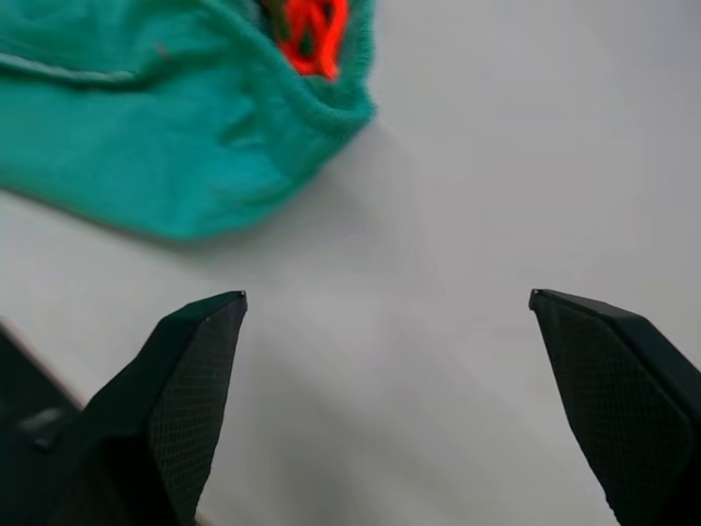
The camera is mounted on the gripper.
Prompt: does the surface at (163, 99) sit closer to the lens than the surface at (188, 397) does
Response: No

Prompt: does the surface at (144, 22) sit closer to the lens than the surface at (600, 414) does
Response: No

Prompt: does the surface at (340, 482) sit closer to the lens than the surface at (562, 358) does
Response: No

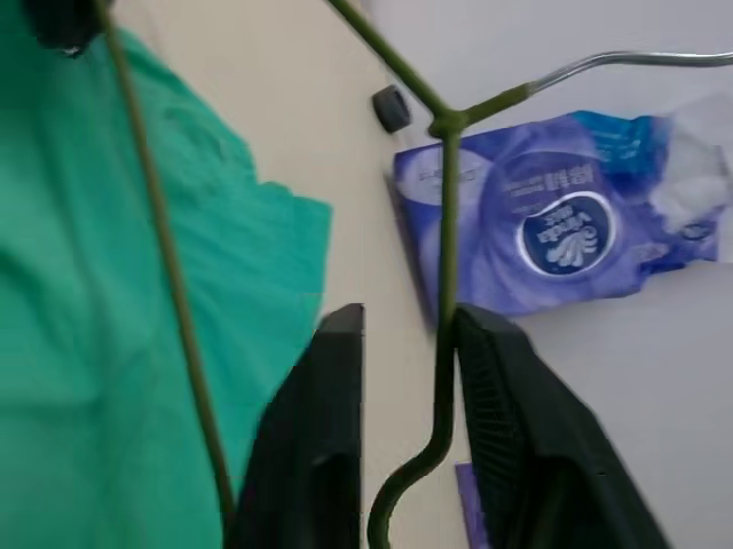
Prompt: does the surface at (498, 178) sit closer to the lens than the surface at (381, 502) does
Response: No

Prompt: does the surface at (649, 187) sit closer to the lens than the surface at (277, 207) does
Response: No

Prompt: does the surface at (335, 391) sit closer to the lens than the surface at (523, 229) does
Response: Yes

